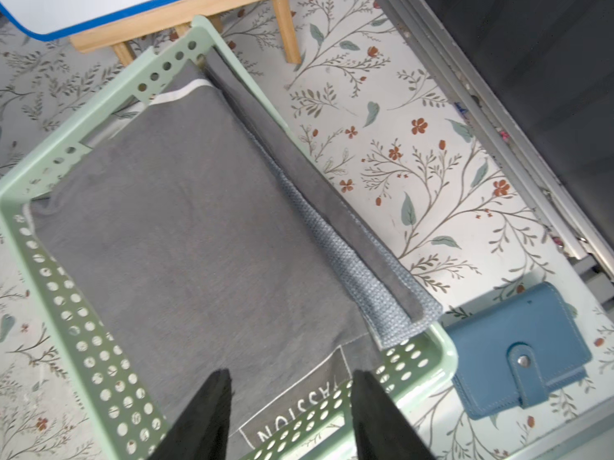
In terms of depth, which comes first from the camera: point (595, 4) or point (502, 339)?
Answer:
Point (595, 4)
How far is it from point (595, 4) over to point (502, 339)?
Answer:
242 mm
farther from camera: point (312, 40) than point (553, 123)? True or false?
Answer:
True
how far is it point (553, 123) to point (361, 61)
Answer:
195 mm
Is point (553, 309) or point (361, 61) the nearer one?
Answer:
Point (553, 309)
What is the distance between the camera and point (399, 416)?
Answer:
73 mm
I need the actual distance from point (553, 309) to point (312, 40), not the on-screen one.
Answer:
349 mm
